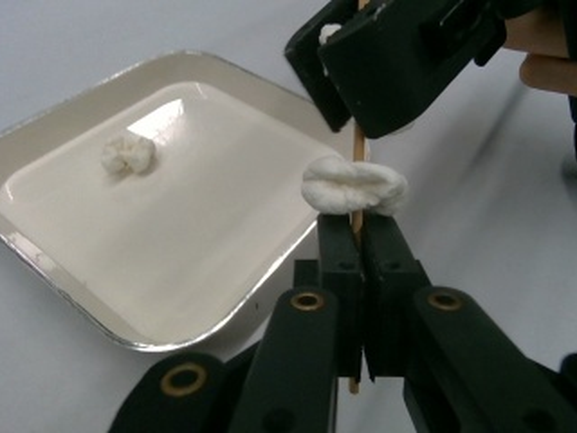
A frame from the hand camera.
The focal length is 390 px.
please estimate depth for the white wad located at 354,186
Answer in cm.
8.3 centimetres
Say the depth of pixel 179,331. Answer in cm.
15.3 centimetres
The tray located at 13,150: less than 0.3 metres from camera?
yes
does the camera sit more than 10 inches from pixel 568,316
no
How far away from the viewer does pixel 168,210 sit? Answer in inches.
7.4 inches
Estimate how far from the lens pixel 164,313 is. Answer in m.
0.157 metres
